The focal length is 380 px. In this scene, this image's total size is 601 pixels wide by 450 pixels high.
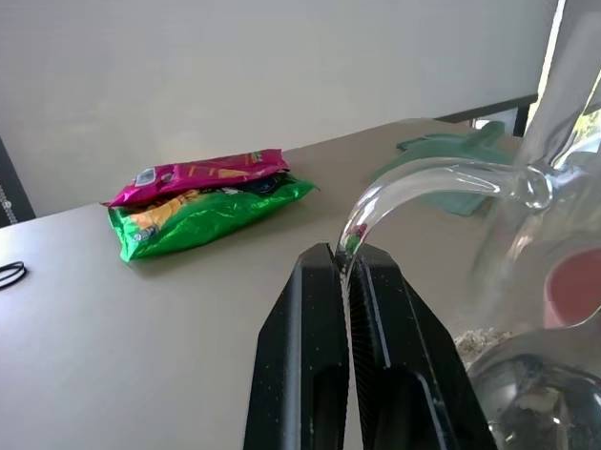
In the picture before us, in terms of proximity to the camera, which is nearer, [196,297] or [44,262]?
[196,297]

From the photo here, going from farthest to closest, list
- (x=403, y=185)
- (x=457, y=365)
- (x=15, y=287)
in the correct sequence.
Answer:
(x=15, y=287), (x=403, y=185), (x=457, y=365)

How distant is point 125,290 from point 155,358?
9.2 cm

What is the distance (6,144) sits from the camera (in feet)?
1.67

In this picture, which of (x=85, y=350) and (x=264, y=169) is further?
(x=264, y=169)

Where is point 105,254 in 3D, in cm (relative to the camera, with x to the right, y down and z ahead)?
(-18.4, 2.8, 35.3)

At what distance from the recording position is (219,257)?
1.100ft

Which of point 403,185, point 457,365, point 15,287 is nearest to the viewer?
point 457,365

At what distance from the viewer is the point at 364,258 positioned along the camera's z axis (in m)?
0.08

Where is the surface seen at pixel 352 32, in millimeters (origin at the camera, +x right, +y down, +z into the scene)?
(109, -401, 783)

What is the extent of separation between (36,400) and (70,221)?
10.48 inches

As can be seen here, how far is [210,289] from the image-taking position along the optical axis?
293 millimetres

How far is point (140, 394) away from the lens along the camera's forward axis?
8.10 inches

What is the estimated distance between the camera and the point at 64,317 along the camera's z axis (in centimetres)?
27.3

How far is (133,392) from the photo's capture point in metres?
0.21

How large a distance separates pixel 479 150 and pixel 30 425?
522 mm

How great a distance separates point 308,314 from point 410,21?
94.7 centimetres

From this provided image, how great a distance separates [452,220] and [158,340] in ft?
0.91

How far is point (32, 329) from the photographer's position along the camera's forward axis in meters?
0.26

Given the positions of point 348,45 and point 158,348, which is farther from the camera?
point 348,45

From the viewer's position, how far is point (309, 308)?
6.7 cm

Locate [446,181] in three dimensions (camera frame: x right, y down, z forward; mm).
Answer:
(33, -10, 85)

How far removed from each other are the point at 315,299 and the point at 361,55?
0.85 meters
